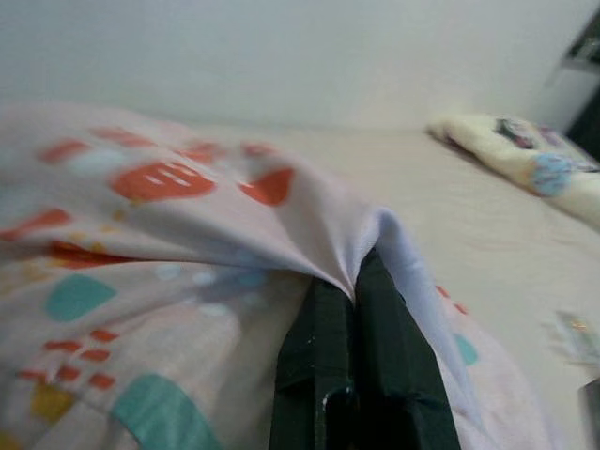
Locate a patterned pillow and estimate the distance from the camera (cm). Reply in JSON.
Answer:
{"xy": [526, 164], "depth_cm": 102.9}

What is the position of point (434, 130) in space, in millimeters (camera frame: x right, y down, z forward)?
(408, -287, 1151)

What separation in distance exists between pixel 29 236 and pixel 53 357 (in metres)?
0.039

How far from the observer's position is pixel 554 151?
1132 millimetres

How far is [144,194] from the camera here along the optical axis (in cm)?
11.1

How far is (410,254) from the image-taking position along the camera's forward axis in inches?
4.53

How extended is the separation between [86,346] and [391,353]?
0.219 ft

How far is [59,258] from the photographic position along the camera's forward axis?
105 millimetres

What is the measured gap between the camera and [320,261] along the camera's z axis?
3.81 inches

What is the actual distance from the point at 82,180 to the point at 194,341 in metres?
0.069

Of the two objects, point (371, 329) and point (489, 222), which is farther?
point (489, 222)

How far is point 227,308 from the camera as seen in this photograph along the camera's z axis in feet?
0.320

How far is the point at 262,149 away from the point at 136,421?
101 millimetres

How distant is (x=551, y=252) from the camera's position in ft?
2.764

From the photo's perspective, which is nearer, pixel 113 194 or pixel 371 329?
pixel 371 329

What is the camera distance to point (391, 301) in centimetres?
7.9

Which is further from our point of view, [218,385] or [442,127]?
[442,127]

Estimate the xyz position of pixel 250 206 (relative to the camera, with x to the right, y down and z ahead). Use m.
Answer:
(-0.015, -0.006, 0.116)
